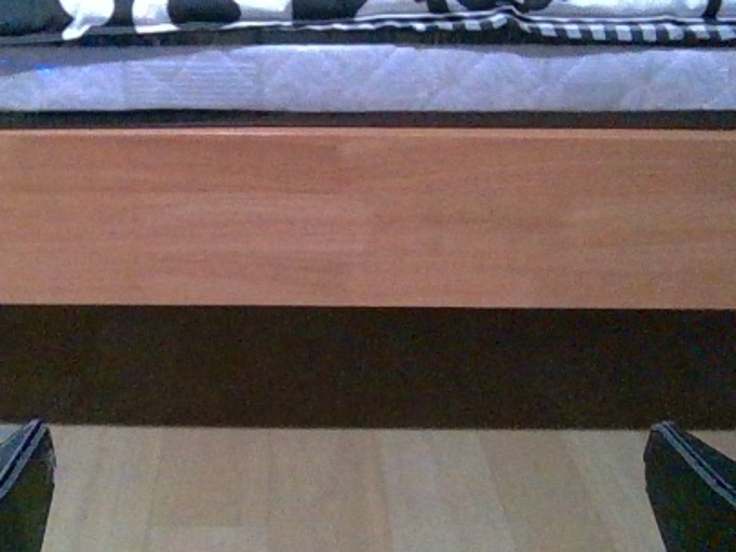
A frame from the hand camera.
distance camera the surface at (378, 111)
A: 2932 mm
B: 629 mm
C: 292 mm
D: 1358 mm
B
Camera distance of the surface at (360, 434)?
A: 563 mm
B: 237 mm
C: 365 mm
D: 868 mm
D
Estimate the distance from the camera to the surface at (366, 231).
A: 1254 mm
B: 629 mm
B
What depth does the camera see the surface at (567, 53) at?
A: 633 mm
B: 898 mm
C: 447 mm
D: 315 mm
A
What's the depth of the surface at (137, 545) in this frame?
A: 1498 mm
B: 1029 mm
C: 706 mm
C
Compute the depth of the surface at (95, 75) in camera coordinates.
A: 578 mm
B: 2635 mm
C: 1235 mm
A
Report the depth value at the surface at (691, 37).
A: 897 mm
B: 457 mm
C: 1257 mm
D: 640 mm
D
